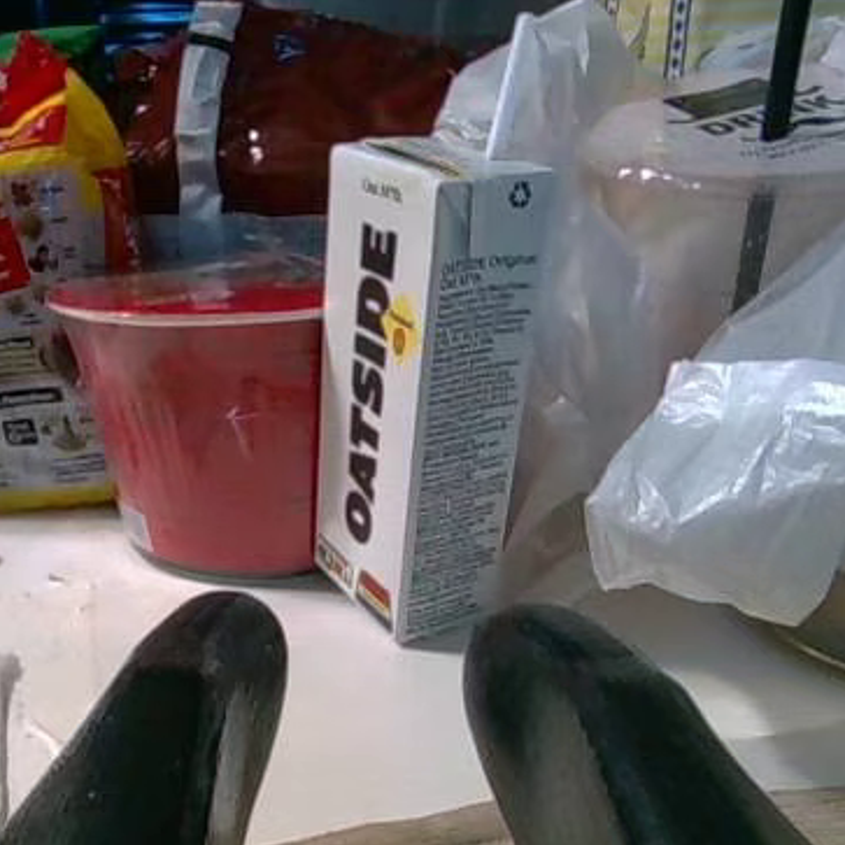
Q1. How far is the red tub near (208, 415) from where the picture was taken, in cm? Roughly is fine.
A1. Approximately 26 cm.

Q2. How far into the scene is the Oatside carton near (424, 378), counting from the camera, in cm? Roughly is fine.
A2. I'd estimate 21 cm.

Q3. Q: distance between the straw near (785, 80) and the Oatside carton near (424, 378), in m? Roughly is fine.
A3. roughly 0.10 m

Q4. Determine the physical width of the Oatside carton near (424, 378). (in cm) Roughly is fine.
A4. Approximately 5 cm.

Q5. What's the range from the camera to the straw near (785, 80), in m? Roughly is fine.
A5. Somewhere near 0.20 m.

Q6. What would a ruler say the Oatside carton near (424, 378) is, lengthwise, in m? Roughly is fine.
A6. I'd say 0.12 m.

